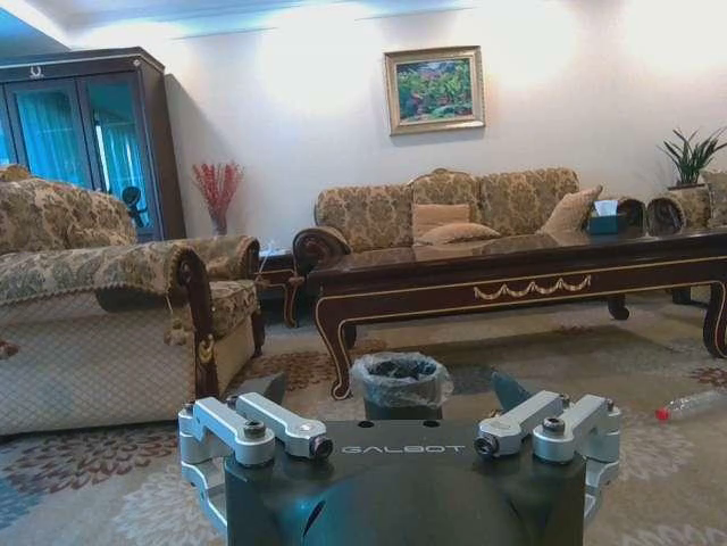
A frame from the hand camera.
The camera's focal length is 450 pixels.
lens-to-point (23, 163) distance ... 3.28 m.
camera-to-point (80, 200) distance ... 2.00 m.
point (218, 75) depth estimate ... 3.65 m.
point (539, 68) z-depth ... 3.69 m.
